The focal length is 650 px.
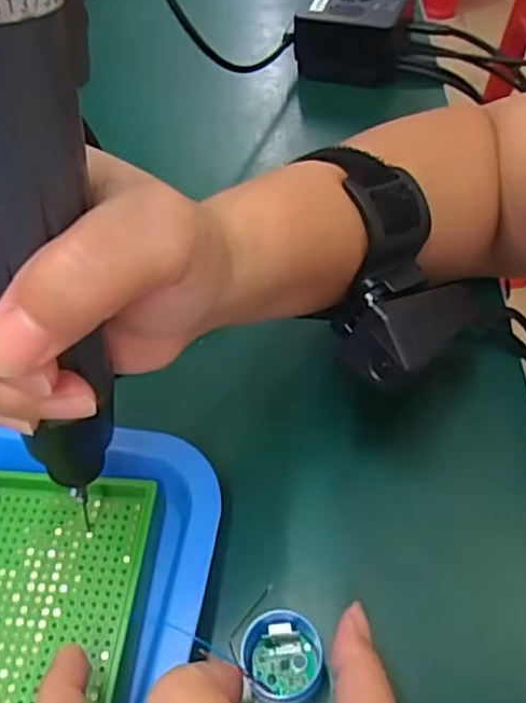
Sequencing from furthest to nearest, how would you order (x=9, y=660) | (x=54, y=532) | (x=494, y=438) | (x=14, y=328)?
(x=494, y=438)
(x=54, y=532)
(x=9, y=660)
(x=14, y=328)

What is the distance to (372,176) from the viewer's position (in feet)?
0.87

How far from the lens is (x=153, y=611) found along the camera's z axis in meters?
0.26

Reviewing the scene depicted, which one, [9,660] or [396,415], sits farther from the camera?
[396,415]

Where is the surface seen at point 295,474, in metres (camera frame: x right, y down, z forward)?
(0.016, 0.059, 0.312)

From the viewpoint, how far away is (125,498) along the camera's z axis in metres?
0.29

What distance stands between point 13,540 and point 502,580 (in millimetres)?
211

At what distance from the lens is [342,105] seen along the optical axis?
49.9cm

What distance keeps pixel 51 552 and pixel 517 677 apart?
19.7 cm

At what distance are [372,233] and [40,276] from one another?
0.15 metres

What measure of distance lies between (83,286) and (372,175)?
6.24 inches

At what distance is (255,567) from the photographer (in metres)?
0.29

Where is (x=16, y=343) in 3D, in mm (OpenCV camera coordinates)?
(-57, -2, 150)

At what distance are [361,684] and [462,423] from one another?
0.15 meters

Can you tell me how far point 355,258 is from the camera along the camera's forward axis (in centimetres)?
26.0

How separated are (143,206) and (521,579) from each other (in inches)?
9.17

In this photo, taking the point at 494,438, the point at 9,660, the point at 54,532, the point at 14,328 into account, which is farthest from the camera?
the point at 494,438

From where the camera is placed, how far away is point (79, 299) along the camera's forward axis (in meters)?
0.15

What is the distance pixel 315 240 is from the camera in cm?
24.1

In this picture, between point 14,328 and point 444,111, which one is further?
point 444,111

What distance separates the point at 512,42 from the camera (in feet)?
4.20

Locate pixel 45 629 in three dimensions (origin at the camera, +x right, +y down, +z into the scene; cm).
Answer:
(-8.5, 10.8, 25.7)
